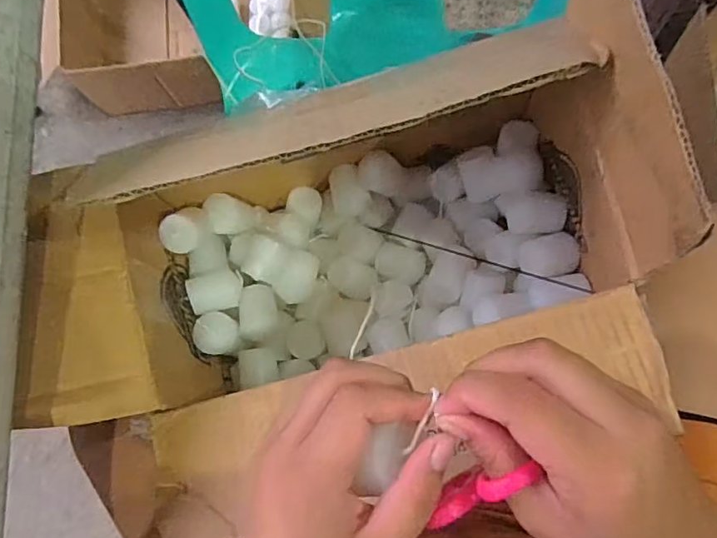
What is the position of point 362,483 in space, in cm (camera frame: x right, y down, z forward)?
(0.2, 9.0, 21.8)

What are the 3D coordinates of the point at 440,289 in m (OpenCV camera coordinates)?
(0.077, 0.021, 0.508)

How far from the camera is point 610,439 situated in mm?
183

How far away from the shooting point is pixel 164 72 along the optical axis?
1.029 m

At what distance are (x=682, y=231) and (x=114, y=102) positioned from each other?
3.400ft

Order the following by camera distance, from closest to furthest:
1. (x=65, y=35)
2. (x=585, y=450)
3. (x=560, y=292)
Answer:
(x=585, y=450) → (x=560, y=292) → (x=65, y=35)

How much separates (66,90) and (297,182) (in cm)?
82.8

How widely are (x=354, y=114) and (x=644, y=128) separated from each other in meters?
0.173

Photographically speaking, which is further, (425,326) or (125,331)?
(425,326)

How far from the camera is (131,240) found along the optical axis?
420 mm

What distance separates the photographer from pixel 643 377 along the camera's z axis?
1.095 feet

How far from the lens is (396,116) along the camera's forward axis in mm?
342

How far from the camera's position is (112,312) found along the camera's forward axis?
0.389m

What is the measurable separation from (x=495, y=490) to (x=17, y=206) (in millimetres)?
304

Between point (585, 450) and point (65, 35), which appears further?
point (65, 35)

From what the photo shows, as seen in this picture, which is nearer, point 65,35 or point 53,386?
point 53,386

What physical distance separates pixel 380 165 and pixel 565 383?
376 mm

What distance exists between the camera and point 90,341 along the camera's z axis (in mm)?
379

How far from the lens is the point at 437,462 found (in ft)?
0.700

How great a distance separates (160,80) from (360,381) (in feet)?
3.191

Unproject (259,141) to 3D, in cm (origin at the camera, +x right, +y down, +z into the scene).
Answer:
(-6.4, -8.2, 36.4)

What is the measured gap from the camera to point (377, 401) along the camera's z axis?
0.717 ft

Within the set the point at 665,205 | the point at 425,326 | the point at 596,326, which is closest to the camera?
the point at 665,205
